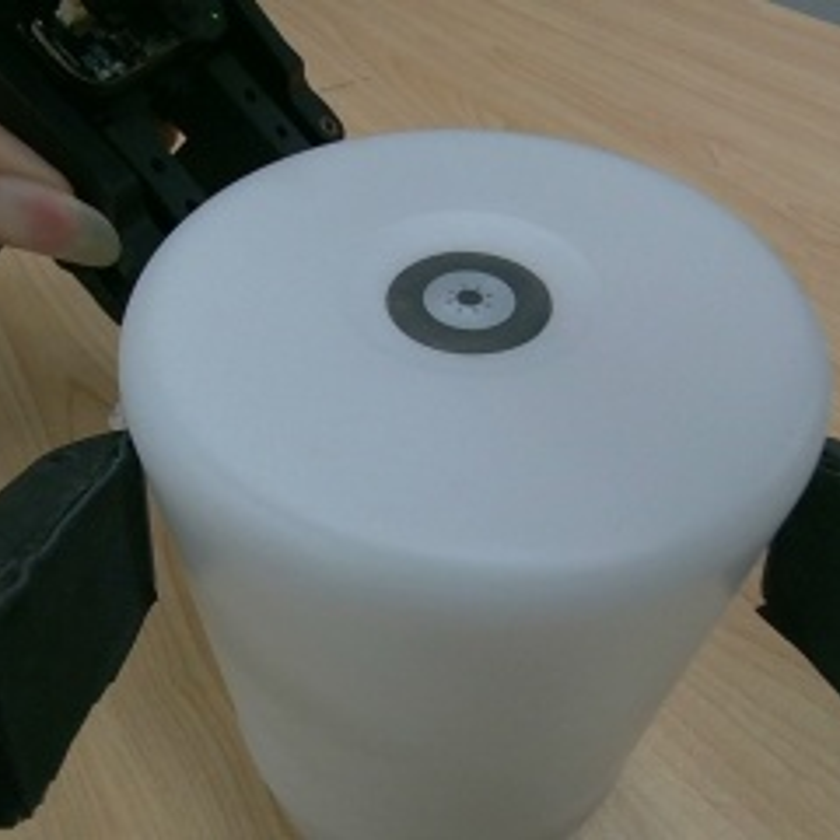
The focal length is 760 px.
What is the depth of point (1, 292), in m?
0.285
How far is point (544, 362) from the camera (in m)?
0.077
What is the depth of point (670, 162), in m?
0.340
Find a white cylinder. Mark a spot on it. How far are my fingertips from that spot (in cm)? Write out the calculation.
Where the fingertips would meet: at (451, 463), depth ≈ 11.2 cm
White cylinder: at (477, 369), depth ≈ 7.6 cm
Ahead = object depth - fingertip depth = 7.6 - 11.2 = -3.6 cm
Right of the fingertips ≈ 0.0 cm
Down from the fingertips ≈ -1.2 cm
Total distance = √(ahead² + right² + down²) = √((-3.6)² + 0.0² + (-1.2)²) = 3.8 cm
